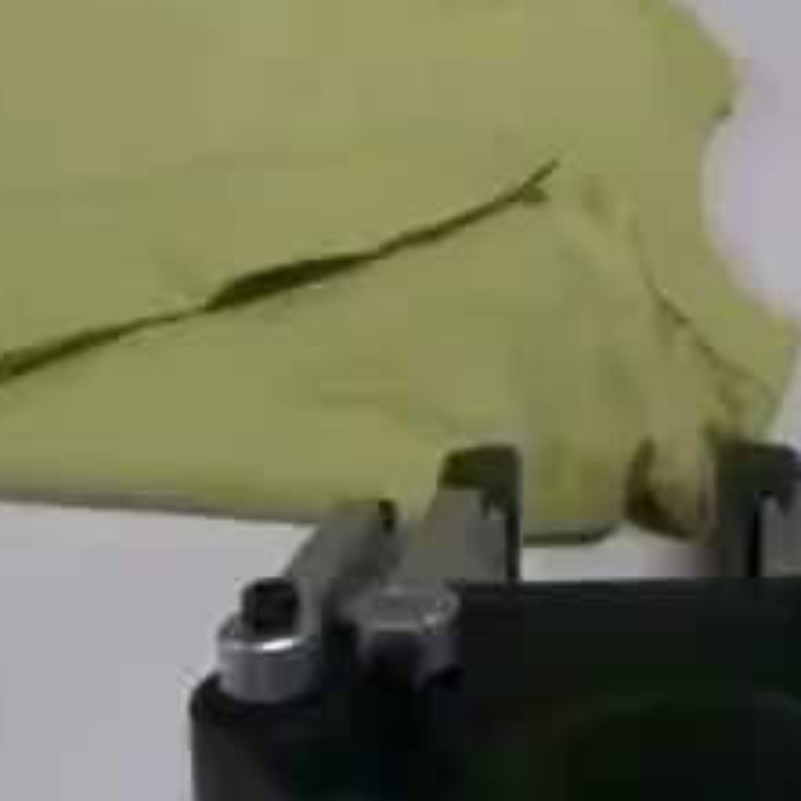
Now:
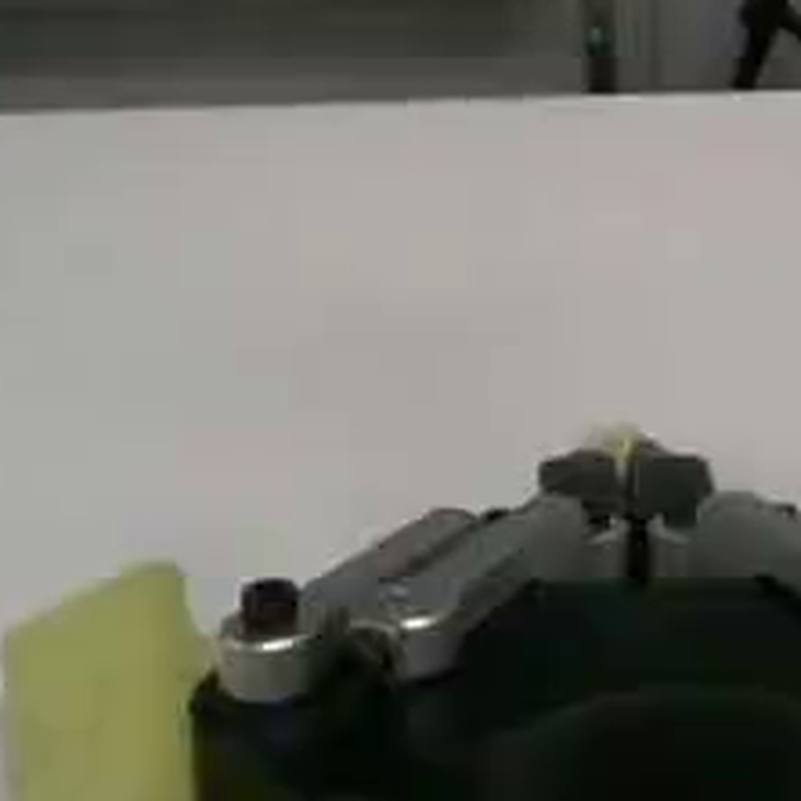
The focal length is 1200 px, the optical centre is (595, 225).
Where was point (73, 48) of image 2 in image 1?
out of view
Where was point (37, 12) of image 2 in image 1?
out of view
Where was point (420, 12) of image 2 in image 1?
out of view
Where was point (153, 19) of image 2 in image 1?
out of view
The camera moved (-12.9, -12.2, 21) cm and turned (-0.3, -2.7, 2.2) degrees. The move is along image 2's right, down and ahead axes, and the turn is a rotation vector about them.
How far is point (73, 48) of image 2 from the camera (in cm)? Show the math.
In image 1: out of view, so can't triangulate
Depth by eye ~ 120.1 cm
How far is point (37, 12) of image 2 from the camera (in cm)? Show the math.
In image 1: out of view, so can't triangulate
Depth by eye ~ 118.2 cm
